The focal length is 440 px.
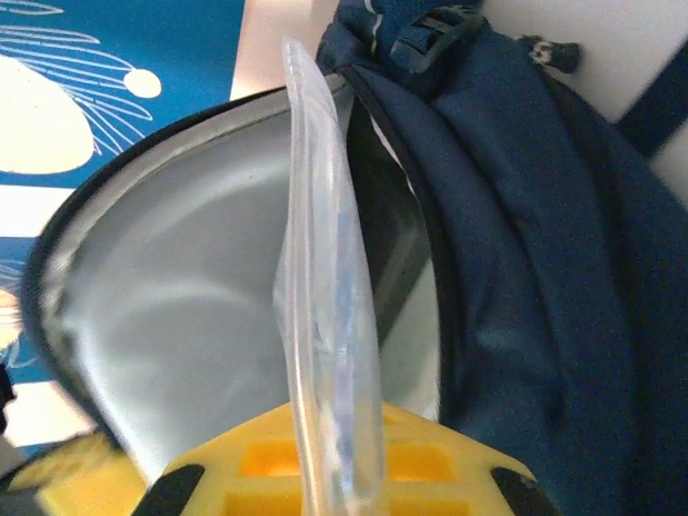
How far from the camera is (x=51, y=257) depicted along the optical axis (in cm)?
14.6

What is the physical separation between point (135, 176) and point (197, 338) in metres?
0.07

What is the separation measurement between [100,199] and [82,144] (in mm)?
431

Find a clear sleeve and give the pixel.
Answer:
(320,250)

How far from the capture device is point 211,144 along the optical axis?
0.16 meters

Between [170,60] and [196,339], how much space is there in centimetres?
36.0

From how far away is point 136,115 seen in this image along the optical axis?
1.582 feet

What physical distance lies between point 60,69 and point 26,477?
388 mm

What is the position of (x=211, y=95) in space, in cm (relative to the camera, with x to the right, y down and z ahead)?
(-14.6, -17.9, 47.9)

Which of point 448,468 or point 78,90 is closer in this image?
point 448,468

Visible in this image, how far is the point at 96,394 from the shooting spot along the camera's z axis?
165mm

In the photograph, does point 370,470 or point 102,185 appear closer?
point 370,470

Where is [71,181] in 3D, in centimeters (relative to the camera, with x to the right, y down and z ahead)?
(-34.8, -9.7, 55.1)

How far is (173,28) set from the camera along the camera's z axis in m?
0.41

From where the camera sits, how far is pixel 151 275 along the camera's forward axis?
0.554 ft

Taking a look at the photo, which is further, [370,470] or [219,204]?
[219,204]

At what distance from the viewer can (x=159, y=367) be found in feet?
0.58

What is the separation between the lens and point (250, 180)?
17.3 centimetres
